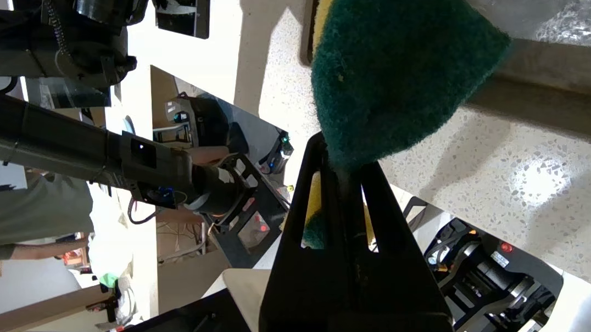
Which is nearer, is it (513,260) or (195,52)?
(195,52)

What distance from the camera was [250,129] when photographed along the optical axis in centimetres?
230.7

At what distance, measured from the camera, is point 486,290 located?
0.950 m

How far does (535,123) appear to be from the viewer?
10.44 inches

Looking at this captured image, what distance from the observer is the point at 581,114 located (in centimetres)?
29.9

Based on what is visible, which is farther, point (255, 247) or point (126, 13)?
point (255, 247)

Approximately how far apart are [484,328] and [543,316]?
179mm

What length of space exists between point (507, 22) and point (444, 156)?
253 mm

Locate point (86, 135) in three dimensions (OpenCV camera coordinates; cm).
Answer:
(-27.6, -4.0, 46.8)

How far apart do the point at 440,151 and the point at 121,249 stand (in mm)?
1502

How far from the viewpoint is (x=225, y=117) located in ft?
8.433

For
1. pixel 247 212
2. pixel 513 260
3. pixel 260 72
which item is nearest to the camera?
pixel 260 72

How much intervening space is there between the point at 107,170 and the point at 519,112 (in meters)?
0.487

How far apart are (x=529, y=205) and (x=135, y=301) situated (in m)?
1.714

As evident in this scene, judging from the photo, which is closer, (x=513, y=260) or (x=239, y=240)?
(x=239, y=240)

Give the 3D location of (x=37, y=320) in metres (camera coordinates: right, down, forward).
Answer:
(-2.212, 1.327, 3.079)

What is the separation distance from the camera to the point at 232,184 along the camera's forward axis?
0.646 metres

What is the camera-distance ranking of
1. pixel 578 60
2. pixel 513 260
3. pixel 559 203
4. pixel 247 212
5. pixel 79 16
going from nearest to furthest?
pixel 559 203
pixel 79 16
pixel 578 60
pixel 247 212
pixel 513 260

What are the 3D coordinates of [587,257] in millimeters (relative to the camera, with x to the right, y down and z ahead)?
(211, 66, 249)

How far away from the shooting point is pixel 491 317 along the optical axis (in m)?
1.014

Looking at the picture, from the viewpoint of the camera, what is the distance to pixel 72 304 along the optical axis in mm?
3250

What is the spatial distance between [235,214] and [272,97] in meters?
0.239

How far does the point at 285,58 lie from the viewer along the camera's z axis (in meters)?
0.511
